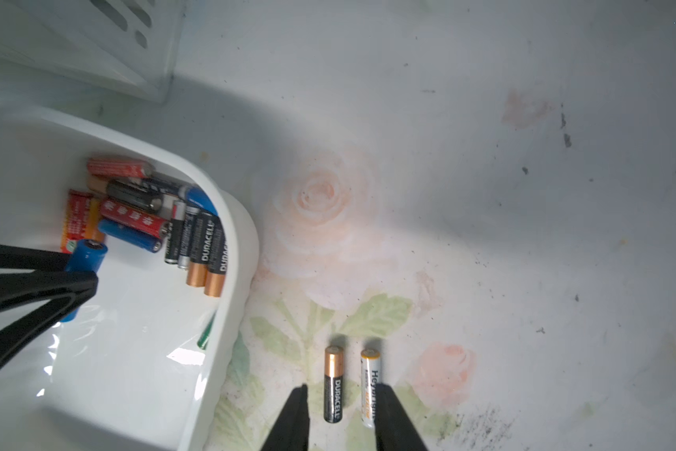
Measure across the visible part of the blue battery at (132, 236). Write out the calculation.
True size: about 4.5 cm
Opposite edges: (99, 223), (161, 247)
Size in pixels = sqrt((161 - 99)^2 + (247 - 223)^2) = 66 px
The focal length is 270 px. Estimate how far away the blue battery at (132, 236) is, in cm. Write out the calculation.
Depth = focal length * true size / size in pixels = 270 * 4.5 / 66 = 18.4 cm
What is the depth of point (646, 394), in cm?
18.8
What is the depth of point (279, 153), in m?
0.194
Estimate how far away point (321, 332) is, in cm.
19.9
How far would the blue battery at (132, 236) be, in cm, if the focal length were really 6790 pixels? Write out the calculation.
Depth = focal length * true size / size in pixels = 6790 * 4.5 / 66 = 463.0 cm
